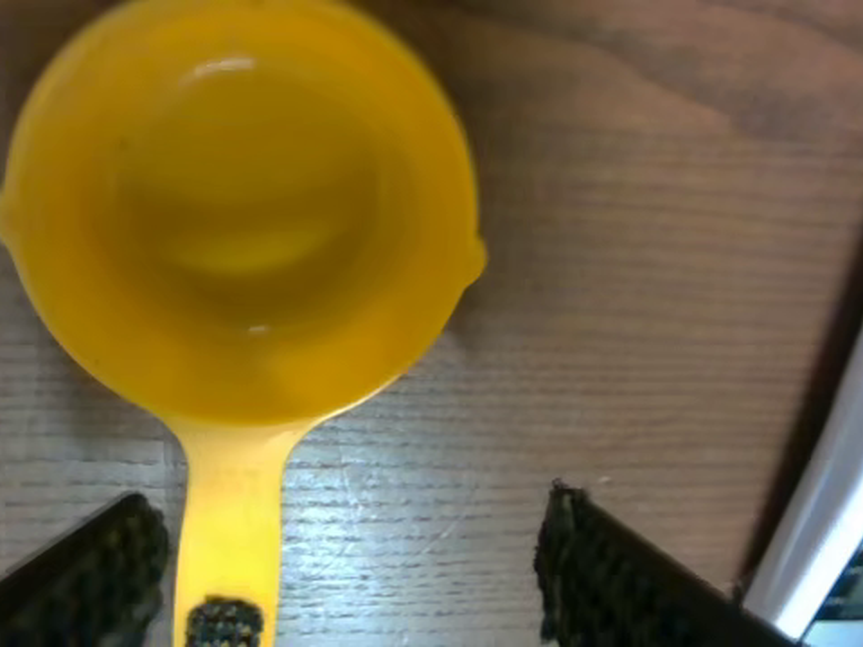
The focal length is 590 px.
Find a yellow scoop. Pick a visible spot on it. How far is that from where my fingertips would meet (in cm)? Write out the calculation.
Where the fingertips would meet: pixel (348, 531), depth ≈ 9.5 cm
Yellow scoop: pixel (232, 216), depth ≈ 10.4 cm
Ahead = object depth - fingertip depth = 10.4 - 9.5 = 0.9 cm
Right of the fingertips ≈ -2.1 cm
Down from the fingertips ≈ -5.3 cm
Total distance = √(ahead² + right² + down²) = √(0.9² + (-2.1)² + (-5.3)²) = 5.8 cm
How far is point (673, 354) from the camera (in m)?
0.138
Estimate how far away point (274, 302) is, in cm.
10.6
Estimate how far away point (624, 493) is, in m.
0.147
